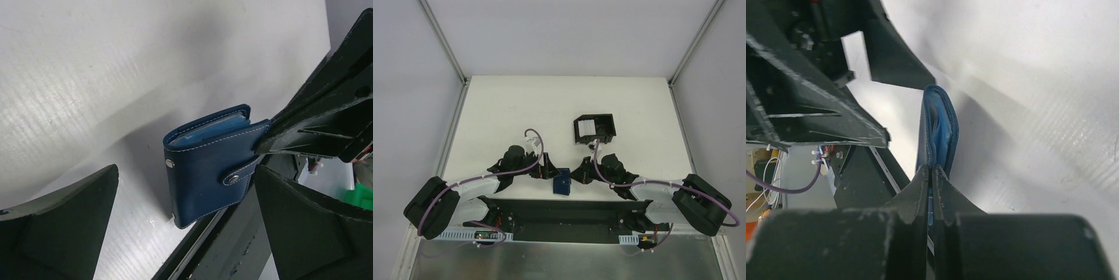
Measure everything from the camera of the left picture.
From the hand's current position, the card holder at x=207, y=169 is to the right.
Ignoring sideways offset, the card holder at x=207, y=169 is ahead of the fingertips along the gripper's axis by 1.2 centimetres.
